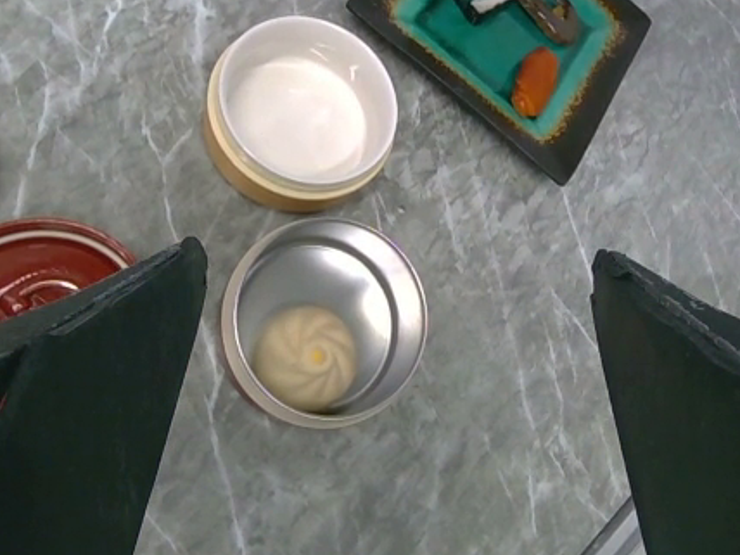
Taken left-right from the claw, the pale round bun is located 6 cm to the left.
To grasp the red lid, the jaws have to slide left.
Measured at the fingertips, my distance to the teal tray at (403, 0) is 39 cm.
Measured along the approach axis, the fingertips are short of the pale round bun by 8 cm.
